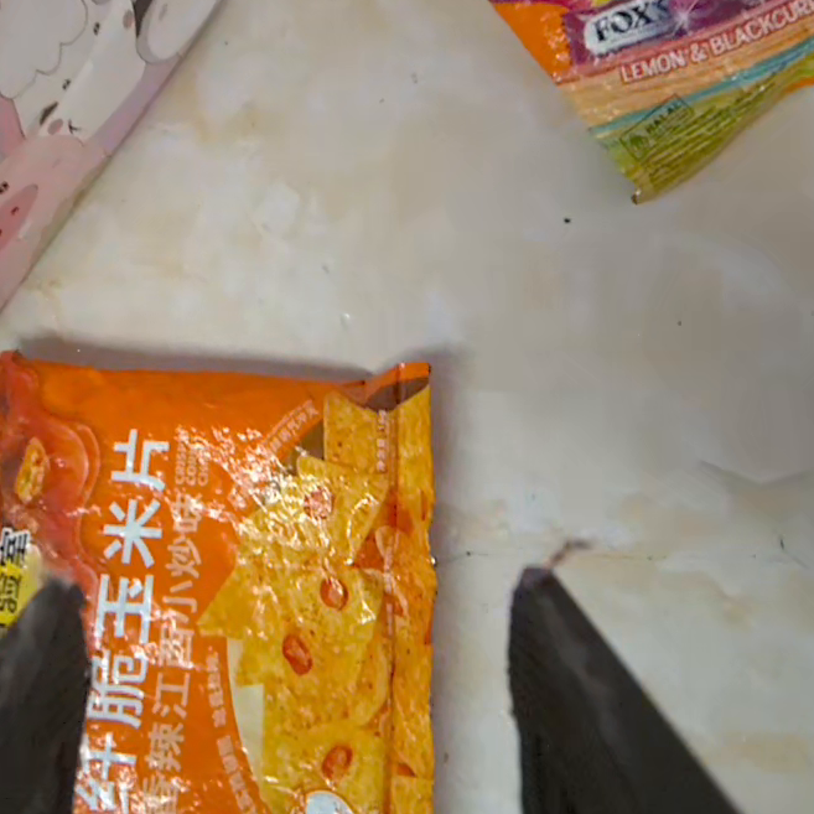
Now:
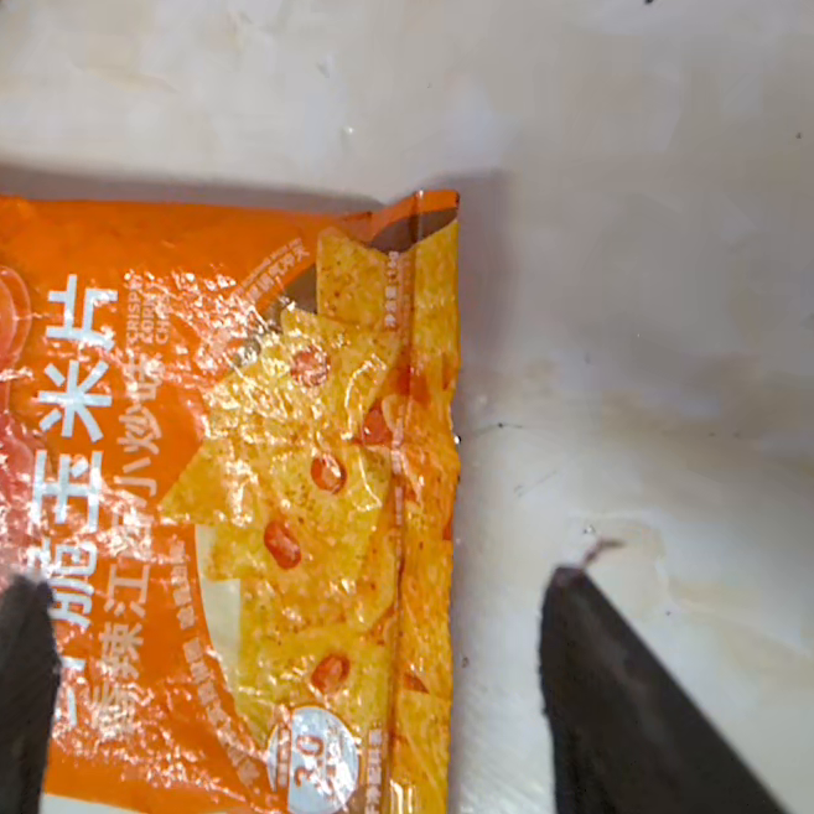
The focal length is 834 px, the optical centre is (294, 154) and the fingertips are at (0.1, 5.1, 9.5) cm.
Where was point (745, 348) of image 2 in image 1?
[651, 488]
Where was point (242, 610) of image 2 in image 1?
[265, 710]
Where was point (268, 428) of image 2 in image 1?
[285, 555]
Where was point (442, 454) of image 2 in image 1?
[423, 573]
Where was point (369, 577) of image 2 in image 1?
[367, 679]
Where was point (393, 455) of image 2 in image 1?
[384, 577]
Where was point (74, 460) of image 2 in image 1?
[131, 583]
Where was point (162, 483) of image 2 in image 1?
[201, 602]
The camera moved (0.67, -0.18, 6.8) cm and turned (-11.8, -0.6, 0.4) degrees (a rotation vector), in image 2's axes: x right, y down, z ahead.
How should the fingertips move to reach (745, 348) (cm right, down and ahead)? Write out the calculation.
Match in image 1: (651, 488)
Lens distortion: small
Corrected for the turn = (651, 488) rotated by (11.8, 0.6, -0.4) degrees = (642, 300)
Parallax in x = 642 - 745 = -103 px
Pixels from centre = 642 - 294 = 348 px
Depth = (focal length · move right - pixels from centre · move ahead) / parallax = (834 · 0.67 - 348 · 6.8) / (-103) = (558.78 - 2366.4) / (-103) = -1807.62 / (-103) = 17.5 cm
Right of the camera ≈ 9.4 cm
Down from the camera ≈ 3.8 cm
From the fingertips = (right, down, depth) - fingertips = (9.4, 3.8, 17.5) - (0.1, 5.1, 9.5) = (9.3, -1.3, 8.0) cm
If I closed now, would that point be between the fingertips? no
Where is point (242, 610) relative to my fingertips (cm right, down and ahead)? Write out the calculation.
Match in image 1: (265, 710)
Lens distortion: small, but non-square pixels can throw off triangulation
Depth by eye ≈ 18.2 cm
Right of the camera ≈ -1.1 cm
Down from the camera ≈ 9.3 cm
From the fingertips = (right, down, depth) - fingertips = (-1.1, 9.3, 18.2) - (0.1, 5.1, 9.5) = (-1.2, 4.2, 8.7) cm
If I closed now, would that point be between the fingertips? no
